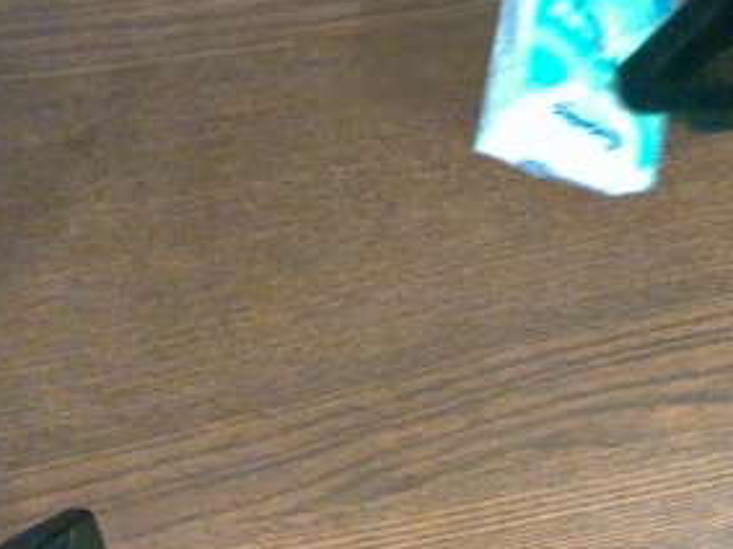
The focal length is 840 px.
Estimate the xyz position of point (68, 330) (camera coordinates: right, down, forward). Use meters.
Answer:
(-0.101, 0.019, 0.317)

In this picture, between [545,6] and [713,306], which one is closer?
[545,6]

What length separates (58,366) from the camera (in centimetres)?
31.5

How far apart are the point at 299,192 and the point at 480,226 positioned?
0.067 meters

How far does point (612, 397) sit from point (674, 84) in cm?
11.3

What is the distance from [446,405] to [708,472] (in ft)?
0.313

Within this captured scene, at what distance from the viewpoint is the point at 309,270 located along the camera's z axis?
0.311 metres

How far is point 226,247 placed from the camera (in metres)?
0.316

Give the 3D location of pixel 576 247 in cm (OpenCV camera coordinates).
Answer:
(7.7, -1.0, 30.2)

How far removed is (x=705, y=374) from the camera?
28.8 centimetres

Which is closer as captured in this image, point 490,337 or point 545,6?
point 545,6

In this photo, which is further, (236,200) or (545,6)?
(236,200)

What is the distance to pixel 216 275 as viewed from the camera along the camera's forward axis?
31.5cm

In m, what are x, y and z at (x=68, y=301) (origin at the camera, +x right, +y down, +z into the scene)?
(-0.102, 0.009, 0.319)

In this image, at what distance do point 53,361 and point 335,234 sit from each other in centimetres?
10.5

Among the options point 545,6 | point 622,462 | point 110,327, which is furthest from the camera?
point 110,327

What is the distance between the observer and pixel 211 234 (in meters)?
0.318

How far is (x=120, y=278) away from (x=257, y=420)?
0.071m

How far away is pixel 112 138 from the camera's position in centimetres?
32.9

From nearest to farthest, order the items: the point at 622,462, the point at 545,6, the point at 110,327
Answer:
the point at 545,6 < the point at 622,462 < the point at 110,327

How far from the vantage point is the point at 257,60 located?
12.97 inches

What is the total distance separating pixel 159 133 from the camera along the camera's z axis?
32.8cm

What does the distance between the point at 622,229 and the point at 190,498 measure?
0.584ft
